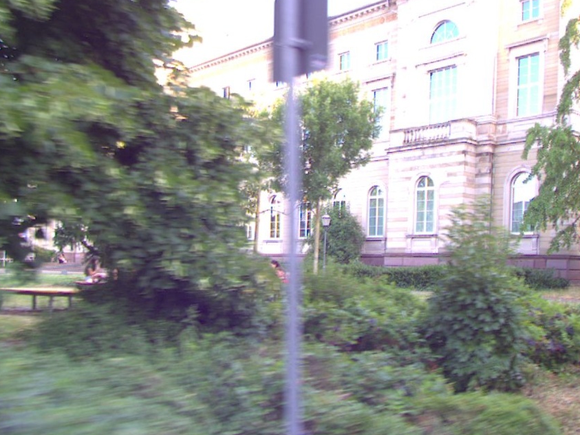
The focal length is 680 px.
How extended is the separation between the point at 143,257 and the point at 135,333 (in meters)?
0.65

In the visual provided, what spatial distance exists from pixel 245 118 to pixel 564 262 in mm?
32470

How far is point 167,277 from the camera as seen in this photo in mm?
5892

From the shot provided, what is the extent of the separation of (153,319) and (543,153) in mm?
27841

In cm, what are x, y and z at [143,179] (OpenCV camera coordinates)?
(-128, -32, 595)

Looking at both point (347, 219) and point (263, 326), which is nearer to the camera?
point (263, 326)

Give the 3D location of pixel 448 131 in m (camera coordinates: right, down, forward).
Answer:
(9.31, -4.83, 41.36)

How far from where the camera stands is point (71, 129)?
5820 millimetres

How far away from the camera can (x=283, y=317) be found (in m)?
7.30

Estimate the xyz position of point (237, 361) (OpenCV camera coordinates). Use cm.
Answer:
(-45, 118, 572)

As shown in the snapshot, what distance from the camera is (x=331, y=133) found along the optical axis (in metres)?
22.4

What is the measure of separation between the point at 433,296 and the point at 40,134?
4.15 m

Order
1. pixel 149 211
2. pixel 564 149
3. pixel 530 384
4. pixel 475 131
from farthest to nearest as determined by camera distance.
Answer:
pixel 475 131 → pixel 564 149 → pixel 530 384 → pixel 149 211

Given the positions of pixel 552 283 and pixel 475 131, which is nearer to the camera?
pixel 552 283

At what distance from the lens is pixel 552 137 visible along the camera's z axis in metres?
34.2

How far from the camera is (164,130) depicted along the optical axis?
21.4ft

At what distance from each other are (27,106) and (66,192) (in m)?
1.25

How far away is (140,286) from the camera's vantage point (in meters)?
6.23

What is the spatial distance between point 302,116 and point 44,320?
3.66 m

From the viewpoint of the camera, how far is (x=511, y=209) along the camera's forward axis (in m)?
38.4

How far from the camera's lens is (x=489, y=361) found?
653 cm

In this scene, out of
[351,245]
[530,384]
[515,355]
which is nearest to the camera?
[530,384]
